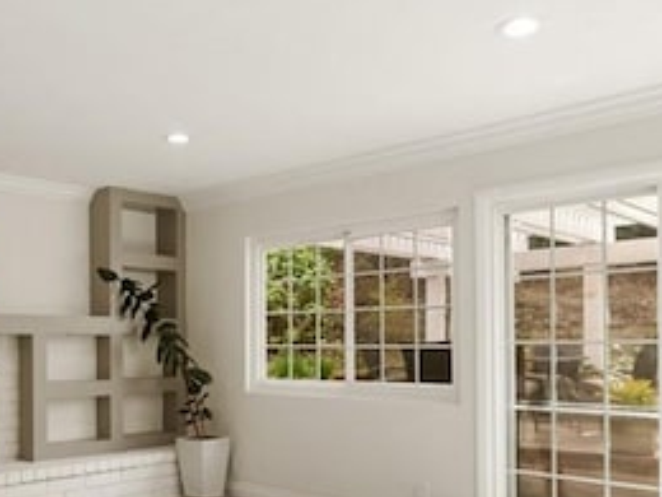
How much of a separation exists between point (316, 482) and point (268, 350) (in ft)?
3.57

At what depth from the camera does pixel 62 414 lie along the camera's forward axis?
5.28m

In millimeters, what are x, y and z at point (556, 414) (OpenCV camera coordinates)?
(1192, 919, 4269)

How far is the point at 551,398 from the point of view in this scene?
14.1ft

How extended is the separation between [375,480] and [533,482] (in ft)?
3.16

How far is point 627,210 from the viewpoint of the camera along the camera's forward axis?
4156mm

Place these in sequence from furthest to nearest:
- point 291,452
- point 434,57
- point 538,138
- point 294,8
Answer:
point 291,452 → point 538,138 → point 434,57 → point 294,8

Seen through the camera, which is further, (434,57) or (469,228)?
(469,228)

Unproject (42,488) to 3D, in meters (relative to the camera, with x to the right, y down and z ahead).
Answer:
(-1.92, 1.59, 4.63)

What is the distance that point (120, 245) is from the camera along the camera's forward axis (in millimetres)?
5701

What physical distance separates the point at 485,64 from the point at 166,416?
151 inches

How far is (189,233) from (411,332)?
218cm

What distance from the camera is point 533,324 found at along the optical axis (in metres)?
4.40

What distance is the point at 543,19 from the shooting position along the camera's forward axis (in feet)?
10.0

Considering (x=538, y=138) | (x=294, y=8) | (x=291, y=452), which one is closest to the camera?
(x=294, y=8)

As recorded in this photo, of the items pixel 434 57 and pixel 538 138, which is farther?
pixel 538 138

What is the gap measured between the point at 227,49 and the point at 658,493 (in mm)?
2942

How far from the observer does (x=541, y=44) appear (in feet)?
10.8

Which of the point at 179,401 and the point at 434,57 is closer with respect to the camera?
the point at 434,57

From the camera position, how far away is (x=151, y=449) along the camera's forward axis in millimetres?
5472

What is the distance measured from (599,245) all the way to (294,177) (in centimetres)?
206

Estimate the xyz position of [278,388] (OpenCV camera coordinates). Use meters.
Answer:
(-0.40, 1.04, 5.45)

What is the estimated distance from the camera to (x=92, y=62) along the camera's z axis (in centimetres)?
319
